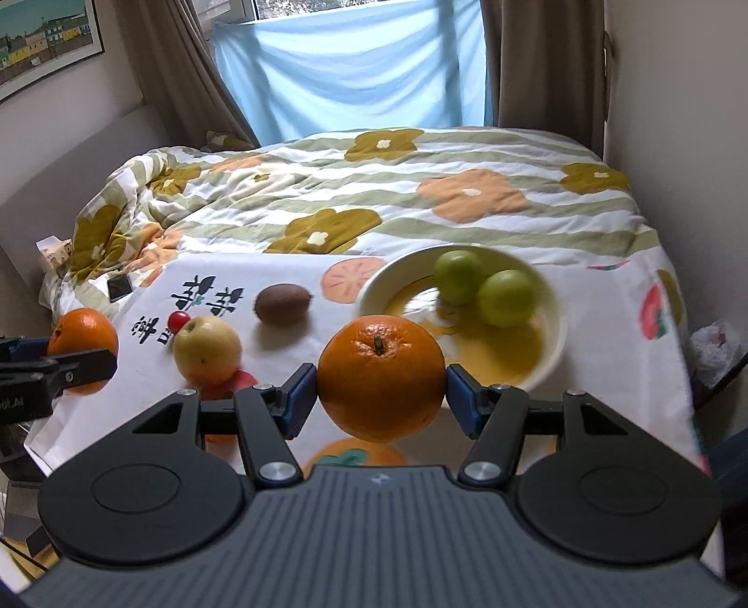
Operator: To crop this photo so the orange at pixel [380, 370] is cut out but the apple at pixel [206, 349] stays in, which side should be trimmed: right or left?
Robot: Right.
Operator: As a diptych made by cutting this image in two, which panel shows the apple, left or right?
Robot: Left.
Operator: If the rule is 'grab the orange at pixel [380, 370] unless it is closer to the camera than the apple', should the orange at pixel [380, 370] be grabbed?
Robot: No.
